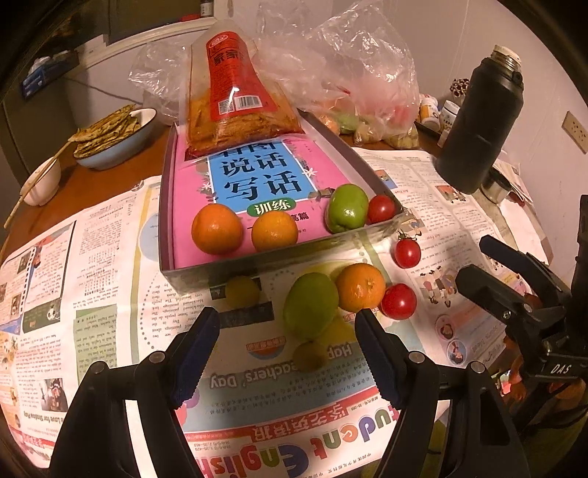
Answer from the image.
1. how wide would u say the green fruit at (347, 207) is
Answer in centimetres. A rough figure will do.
I'd say 4cm.
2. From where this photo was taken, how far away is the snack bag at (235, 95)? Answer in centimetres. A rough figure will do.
The camera is 25cm from the snack bag at (235, 95).
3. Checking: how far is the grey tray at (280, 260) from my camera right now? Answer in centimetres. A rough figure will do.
Estimated at 18cm.
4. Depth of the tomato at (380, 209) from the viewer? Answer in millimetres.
Estimated at 200mm.
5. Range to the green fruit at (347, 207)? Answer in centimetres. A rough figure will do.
Roughly 19cm from the viewpoint.
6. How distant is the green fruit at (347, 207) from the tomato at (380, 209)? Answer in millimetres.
About 40mm apart.
